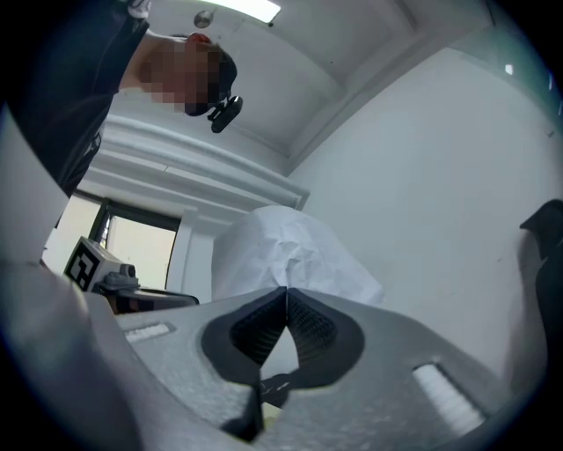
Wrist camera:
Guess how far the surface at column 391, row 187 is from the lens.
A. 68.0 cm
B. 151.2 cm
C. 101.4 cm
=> A. 68.0 cm
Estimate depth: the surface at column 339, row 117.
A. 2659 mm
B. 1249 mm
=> B. 1249 mm
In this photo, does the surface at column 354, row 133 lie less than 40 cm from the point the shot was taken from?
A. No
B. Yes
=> A. No
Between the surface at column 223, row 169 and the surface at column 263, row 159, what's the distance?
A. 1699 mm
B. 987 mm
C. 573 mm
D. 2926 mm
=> B. 987 mm
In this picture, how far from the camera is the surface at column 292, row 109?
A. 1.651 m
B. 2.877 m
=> A. 1.651 m
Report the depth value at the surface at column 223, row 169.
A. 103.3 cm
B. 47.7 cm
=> A. 103.3 cm
